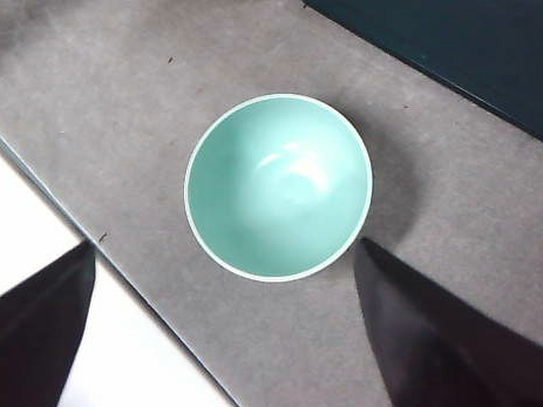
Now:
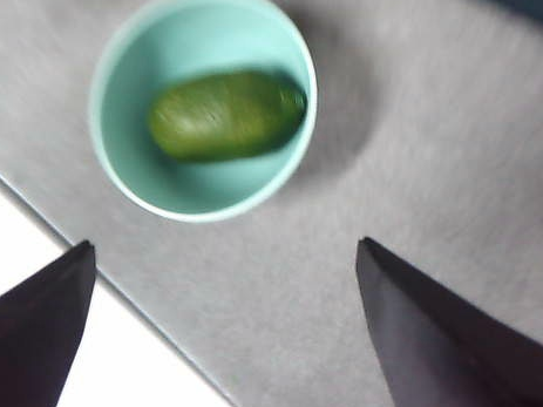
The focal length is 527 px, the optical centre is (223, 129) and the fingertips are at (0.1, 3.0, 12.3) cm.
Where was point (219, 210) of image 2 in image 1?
[280, 276]
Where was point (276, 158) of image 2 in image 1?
[333, 237]
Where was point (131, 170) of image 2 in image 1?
[211, 234]
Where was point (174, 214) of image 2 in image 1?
[240, 271]
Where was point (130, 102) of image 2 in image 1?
[212, 178]
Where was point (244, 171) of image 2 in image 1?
[305, 246]
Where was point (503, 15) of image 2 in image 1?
[523, 137]
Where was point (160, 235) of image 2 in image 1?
[223, 295]
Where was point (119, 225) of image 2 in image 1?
[187, 284]
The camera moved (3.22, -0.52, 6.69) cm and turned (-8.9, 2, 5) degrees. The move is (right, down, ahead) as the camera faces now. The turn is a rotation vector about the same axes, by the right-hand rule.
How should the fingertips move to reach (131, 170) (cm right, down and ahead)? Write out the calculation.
Match in image 1: (211, 234)
Lens distortion: small
Without the rotation = (211, 234) rotated by (8.9, -2, -5) degrees = (198, 152)
Parallax in x = 198 - 131 = 67 px
Pixels from centre = 198 - 223 = -25 px
Depth = (focal length * move right - pixels from centre * move ahead) / parallax = (527 * 3.22 - (-25) * 6.69) / 67 = (1696.94 - (-167.25)) / 67 = 1864.19 / 67 = 27.8 cm
Right of the camera = (x - centre x) * depth / focal length = (131 - 223) * 27.8 / 527 = -4.9 cm
Down from the camera = (y - centre y) * depth / focal length = (170 - 129) * 27.8 / 527 = 2.2 cm
From the fingertips = (right, down, depth) - fingertips = (-4.9, 2.2, 27.8) - (0.1, 3.0, 12.3) = (-5.0, -0.8, 15.5) cm
Between the fingers? no
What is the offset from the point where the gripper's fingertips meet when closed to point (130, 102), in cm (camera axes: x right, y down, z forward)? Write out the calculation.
Match in image 1: (212, 178)
Lens distortion: small
Without the rotation = (212, 178) rotated by (8.9, -2, -5) degrees = (194, 98)
Parallax in x = 194 - 130 = 64 px
Pixels from centre = 194 - 223 = -29 px
Depth = (focal length * move right - pixels from centre * move ahead) / parallax = (527 * 3.22 - (-29) * 6.69) / 64 = (1696.94 - (-194.01)) / 64 = 1890.95 / 64 = 29.5 cm
Right of the camera = (x - centre x) * depth / focal length = (130 - 223) * 29.5 / 527 = -5.2 cm
Down from the camera = (y - centre y) * depth / focal length = (102 - 129) * 29.5 / 527 = -1.5 cm
From the fingertips = (right, down, depth) - fingertips = (-5.2, -1.5, 29.5) - (0.1, 3.0, 12.3) = (-5.3, -4.5, 17.2) cm
Between the fingers? no
